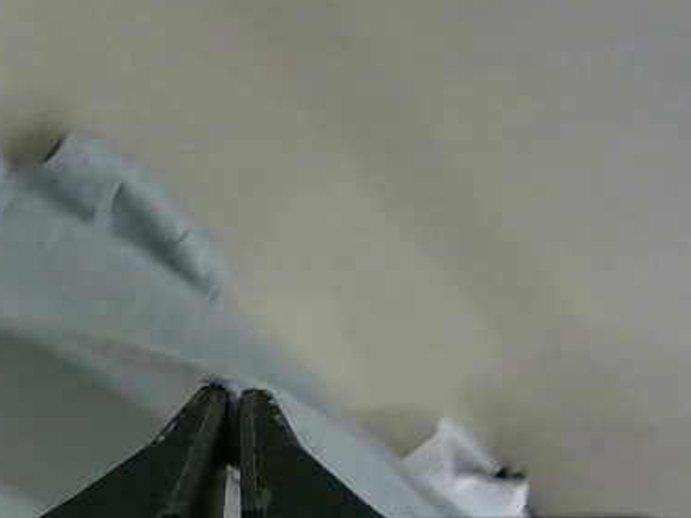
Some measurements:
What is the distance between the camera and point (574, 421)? about 976mm
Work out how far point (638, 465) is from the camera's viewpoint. about 975mm
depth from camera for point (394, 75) about 595mm
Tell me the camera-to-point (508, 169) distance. about 672mm
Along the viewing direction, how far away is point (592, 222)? about 728mm
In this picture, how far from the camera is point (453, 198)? about 690mm
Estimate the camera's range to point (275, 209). about 678mm
